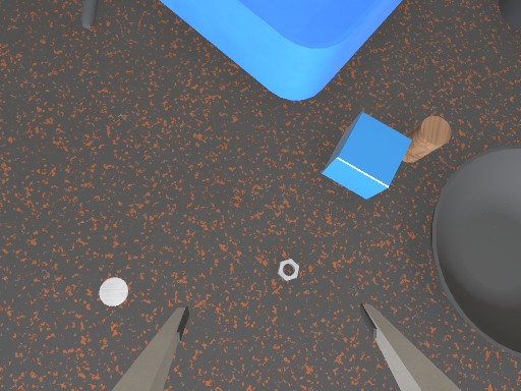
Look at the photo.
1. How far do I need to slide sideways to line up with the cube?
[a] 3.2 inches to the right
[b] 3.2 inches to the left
[a] 3.2 inches to the right
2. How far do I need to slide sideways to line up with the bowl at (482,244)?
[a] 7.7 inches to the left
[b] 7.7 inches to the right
[b] 7.7 inches to the right
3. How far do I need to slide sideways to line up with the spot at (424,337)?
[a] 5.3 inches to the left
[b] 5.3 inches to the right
[b] 5.3 inches to the right
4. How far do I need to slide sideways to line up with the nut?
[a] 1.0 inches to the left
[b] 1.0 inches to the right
[b] 1.0 inches to the right
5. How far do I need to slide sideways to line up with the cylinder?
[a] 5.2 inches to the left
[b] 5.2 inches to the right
[b] 5.2 inches to the right
